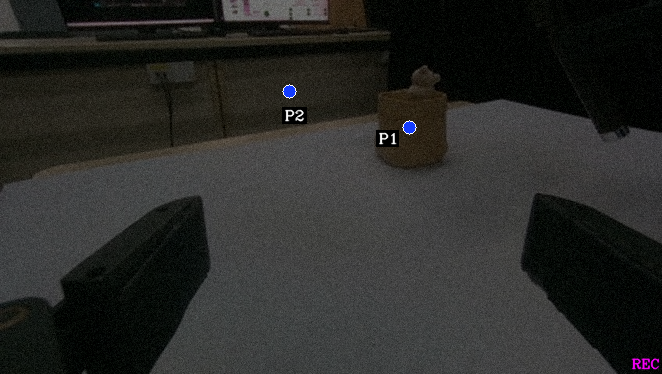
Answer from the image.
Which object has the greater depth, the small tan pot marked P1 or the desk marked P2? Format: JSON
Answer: {"value": "desk"}
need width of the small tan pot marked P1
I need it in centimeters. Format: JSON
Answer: {"value_cm": 7.3}
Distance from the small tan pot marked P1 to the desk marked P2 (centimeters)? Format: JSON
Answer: {"value_cm": 130.7}
